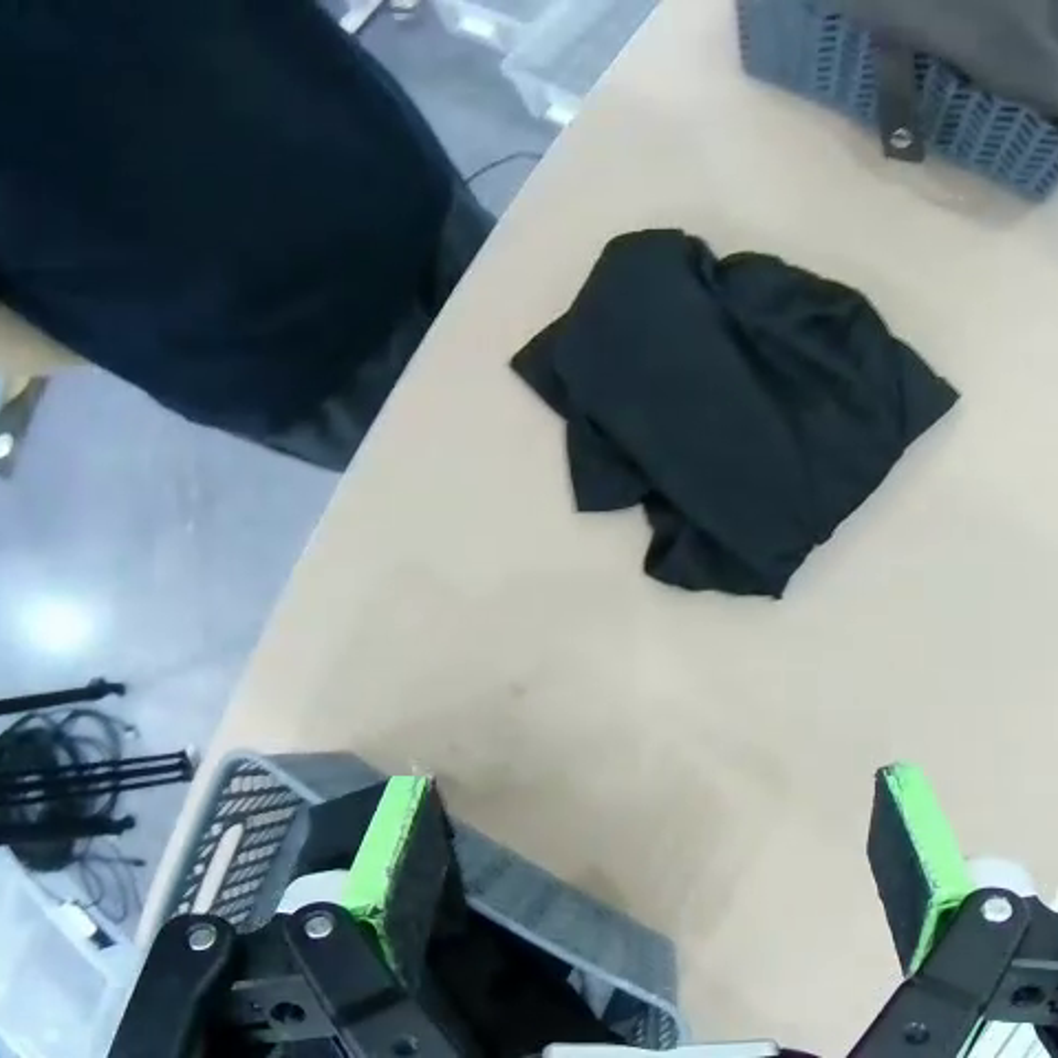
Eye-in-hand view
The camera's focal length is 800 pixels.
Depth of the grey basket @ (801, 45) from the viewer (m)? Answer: About 0.508 m.
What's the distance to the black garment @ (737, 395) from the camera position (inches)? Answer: 19.3 in.
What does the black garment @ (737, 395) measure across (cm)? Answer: 22.6 cm or so.
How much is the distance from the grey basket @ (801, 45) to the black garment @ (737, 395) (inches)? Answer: About 11.2 in.
